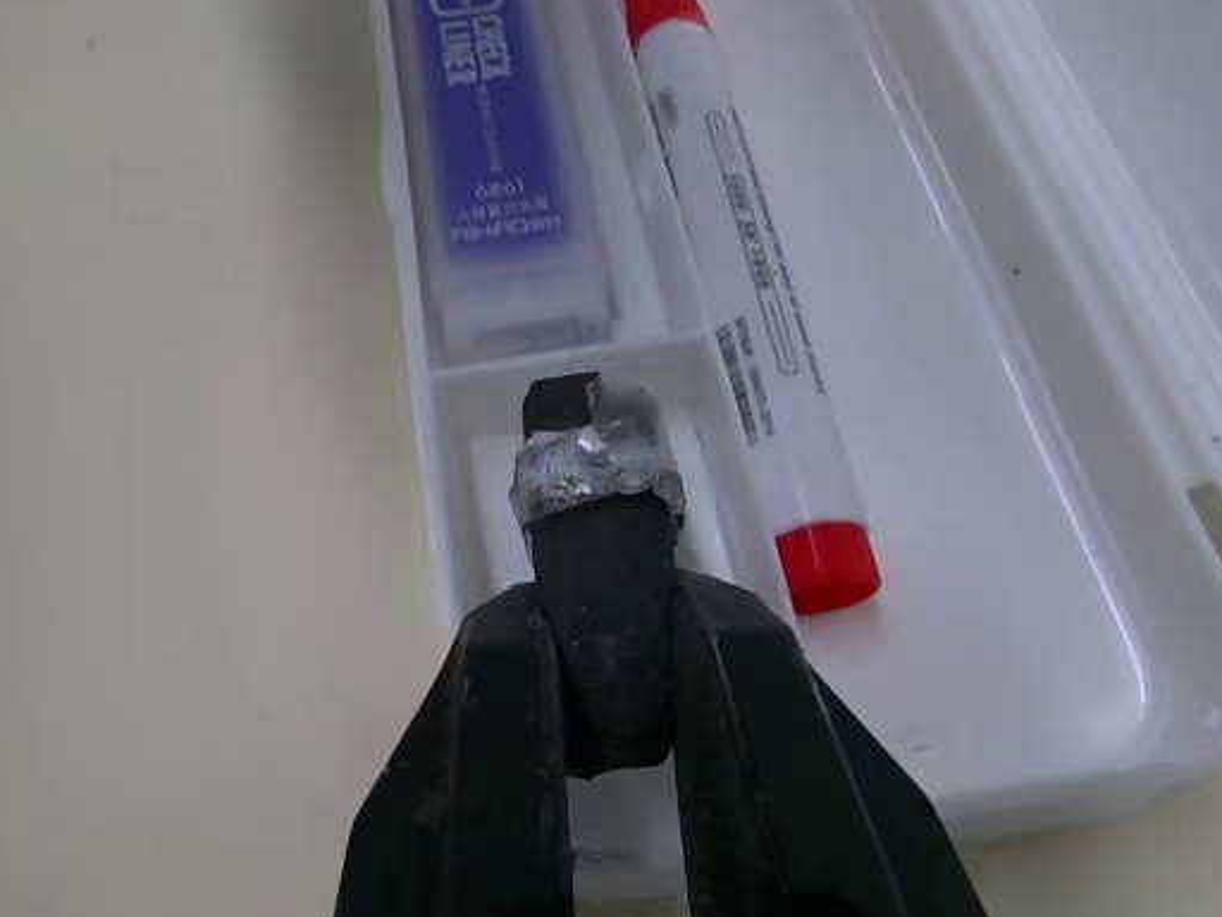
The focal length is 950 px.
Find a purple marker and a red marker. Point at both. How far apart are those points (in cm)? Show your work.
Purple marker: pixel (500, 151), depth ≈ 13.7 cm
Red marker: pixel (741, 299), depth ≈ 12.9 cm
Gap across the image ≈ 4.1 cm
Depth gap = 13.7 − 12.9 = 0.8 cm
Straight-line distance = √(gap across the image² + depth gap²) = √(4.1² + 0.8²) = 4.2 cm
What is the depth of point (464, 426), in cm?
12.9
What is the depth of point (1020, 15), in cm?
14.9
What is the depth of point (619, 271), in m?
0.13
